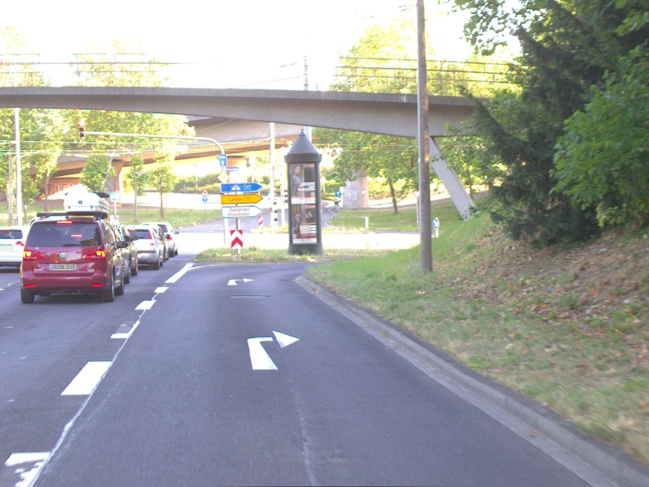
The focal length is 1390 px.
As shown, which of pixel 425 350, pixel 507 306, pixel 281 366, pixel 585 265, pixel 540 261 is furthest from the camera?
pixel 540 261

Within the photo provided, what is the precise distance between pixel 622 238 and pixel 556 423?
1333 cm

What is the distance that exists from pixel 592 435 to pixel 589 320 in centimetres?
791

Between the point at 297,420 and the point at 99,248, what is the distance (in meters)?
15.9

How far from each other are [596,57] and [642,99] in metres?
4.19

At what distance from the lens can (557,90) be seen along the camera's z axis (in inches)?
940

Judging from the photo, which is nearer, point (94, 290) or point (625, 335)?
point (625, 335)

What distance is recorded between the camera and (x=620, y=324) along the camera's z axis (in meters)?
15.4

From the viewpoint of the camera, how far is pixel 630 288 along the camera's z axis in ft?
58.2

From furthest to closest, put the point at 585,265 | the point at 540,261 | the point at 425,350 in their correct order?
1. the point at 540,261
2. the point at 585,265
3. the point at 425,350

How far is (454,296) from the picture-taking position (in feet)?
75.3

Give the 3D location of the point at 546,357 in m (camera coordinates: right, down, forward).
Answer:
(2.16, 1.11, 13.55)

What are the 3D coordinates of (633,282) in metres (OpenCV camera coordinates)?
(3.95, 0.50, 17.81)

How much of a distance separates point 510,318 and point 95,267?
1039cm

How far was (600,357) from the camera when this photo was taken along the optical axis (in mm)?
12922

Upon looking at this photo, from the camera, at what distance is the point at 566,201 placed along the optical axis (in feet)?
78.6

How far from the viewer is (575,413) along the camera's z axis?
9725mm

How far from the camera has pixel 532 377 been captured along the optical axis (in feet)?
39.8

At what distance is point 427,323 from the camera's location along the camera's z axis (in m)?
17.5

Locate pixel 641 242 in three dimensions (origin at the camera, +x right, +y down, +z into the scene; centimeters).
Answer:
(478, -2, 2097)

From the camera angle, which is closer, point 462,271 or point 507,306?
point 507,306

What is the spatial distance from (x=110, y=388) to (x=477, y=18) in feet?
68.2

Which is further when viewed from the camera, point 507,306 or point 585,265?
point 585,265
